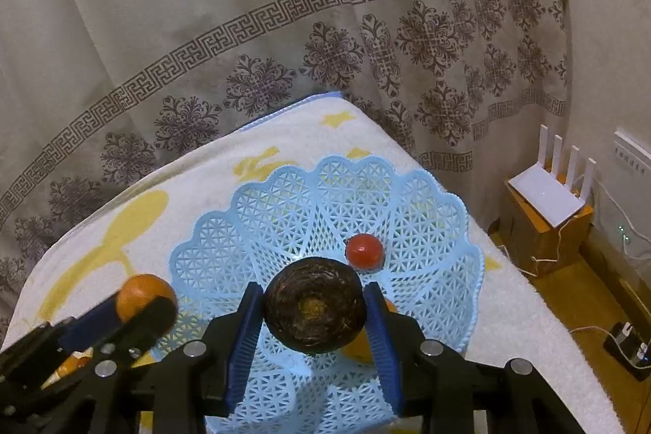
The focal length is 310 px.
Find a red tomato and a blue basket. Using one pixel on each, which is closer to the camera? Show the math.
Red tomato: pixel (364, 248), depth ≈ 21.4 cm
Blue basket: pixel (304, 401), depth ≈ 15.4 cm
Comparison: 15.4 < 21.4
Closer to the camera: blue basket
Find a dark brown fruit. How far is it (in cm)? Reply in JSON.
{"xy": [315, 309], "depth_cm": 11.0}
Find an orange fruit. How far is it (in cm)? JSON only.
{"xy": [140, 289], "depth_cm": 14.6}
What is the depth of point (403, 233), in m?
0.22
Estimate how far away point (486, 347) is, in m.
0.15
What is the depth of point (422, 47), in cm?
47.1
